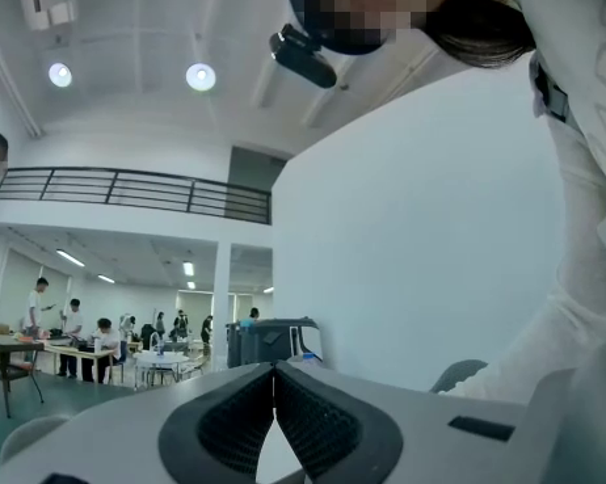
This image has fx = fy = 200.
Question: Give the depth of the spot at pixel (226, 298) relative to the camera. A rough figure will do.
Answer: I'd say 292 cm.

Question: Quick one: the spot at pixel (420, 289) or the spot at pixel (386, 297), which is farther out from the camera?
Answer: The more distant is the spot at pixel (386, 297).

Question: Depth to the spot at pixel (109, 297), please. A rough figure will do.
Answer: The spot at pixel (109, 297) sits about 417 cm away.

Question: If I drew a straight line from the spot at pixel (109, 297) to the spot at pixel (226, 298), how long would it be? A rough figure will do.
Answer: About 484 cm apart.

